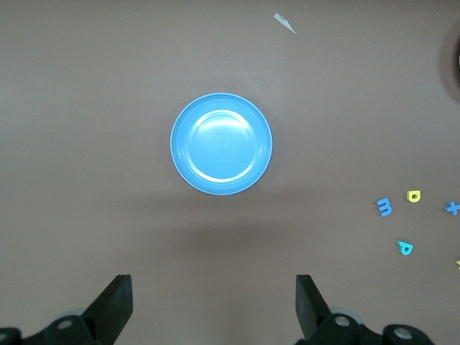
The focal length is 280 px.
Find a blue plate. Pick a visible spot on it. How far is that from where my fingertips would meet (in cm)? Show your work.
Where the fingertips would meet: pixel (214, 281), depth ~ 16.4 cm
Blue plate: pixel (221, 136), depth ~ 55.5 cm
Ahead = object depth - fingertip depth = 55.5 - 16.4 = 39.1 cm
Right of the fingertips ~ -1.2 cm
Down from the fingertips ~ -14.1 cm
Distance = sqrt(ahead**2 + right**2 + down**2) = sqrt(39.1**2 + (-1.2)**2 + (-14.1)**2) = 41.6 cm
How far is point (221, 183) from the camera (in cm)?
56.3
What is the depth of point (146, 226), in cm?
58.3
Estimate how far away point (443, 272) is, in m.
0.610
